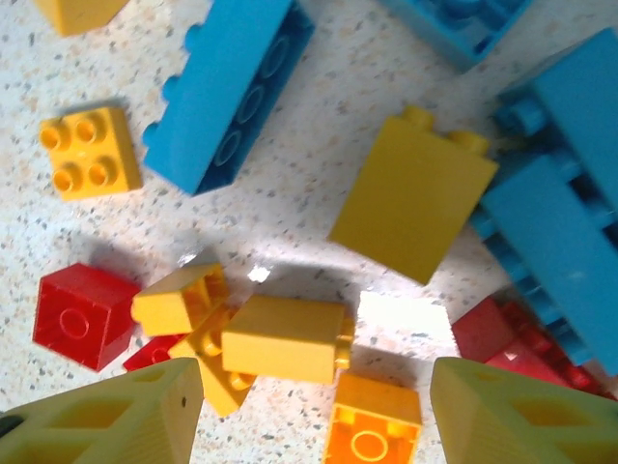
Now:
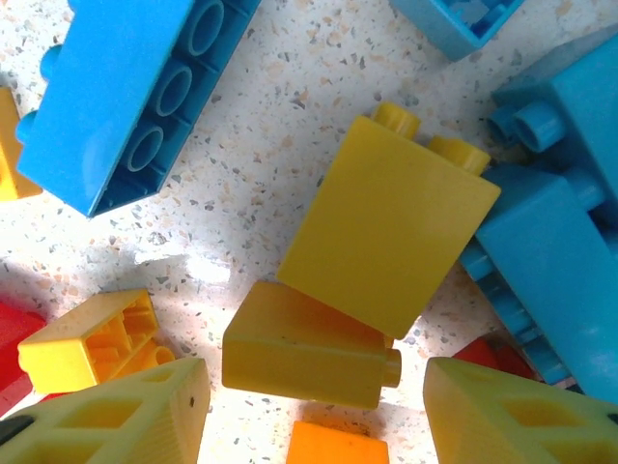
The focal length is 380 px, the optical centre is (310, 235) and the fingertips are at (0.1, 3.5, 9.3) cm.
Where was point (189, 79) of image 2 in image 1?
[261, 95]
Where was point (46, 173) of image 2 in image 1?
[163, 166]
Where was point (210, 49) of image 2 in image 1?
[277, 72]
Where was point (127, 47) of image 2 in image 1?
[223, 76]
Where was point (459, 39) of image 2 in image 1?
[461, 55]
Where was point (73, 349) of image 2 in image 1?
[175, 300]
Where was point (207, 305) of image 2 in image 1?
[268, 276]
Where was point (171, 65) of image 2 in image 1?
[251, 85]
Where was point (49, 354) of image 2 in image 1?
[157, 303]
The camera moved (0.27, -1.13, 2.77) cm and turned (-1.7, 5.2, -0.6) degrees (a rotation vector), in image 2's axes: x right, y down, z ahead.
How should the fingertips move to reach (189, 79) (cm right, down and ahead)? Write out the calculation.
Match in image 1: (261, 95)
Lens distortion: small
Corrected for the turn = (261, 95) rotated by (1.7, -5.2, 0.6) degrees = (226, 79)
Disparity in x = 226 - 189 = 37 px
Pixels from centre = 226 - 310 = -84 px
Depth = (focal length * move right - pixels from centre * move ahead) / disparity = (380 * 0.27 - (-84) * 2.77) / 37 = (102.6 - (-232.68)) / 37 = 335.28 / 37 = 9.1 cm
Right of the camera = (x - centre x) * depth / focal length = (189 - 310) * 9.1 / 380 = -2.9 cm
Down from the camera = (y - centre y) * depth / focal length = (79 - 235) * 9.1 / 380 = -3.7 cm
Offset = (right, down, depth) - fingertips = (-2.9, -3.7, 9.1) - (0.1, 3.5, 9.3) = (-3.0, -7.2, -0.2) cm
Between the fingers? no
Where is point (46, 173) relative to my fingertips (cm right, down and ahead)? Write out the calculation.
Match in image 1: (163, 166)
Lens distortion: small
Corrected for the turn = (163, 166) rotated by (1.7, -5.2, 0.6) degrees = (122, 149)
Disparity in x = 122 - 46 = 76 px
Pixels from centre = 122 - 310 = -188 px
Depth = (focal length * move right - pixels from centre * move ahead) / disparity = (380 * 0.27 - (-188) * 2.77) / 76 = (102.6 - (-520.76)) / 76 = 623.36 / 76 = 8.2 cm
Right of the camera = (x - centre x) * depth / focal length = (46 - 310) * 8.2 / 380 = -5.7 cm
Down from the camera = (y - centre y) * depth / focal length = (173 - 235) * 8.2 / 380 = -1.3 cm
Offset = (right, down, depth) - fingertips = (-5.7, -1.3, 8.2) - (0.1, 3.5, 9.3) = (-5.8, -4.8, -1.1) cm
Between the fingers? no
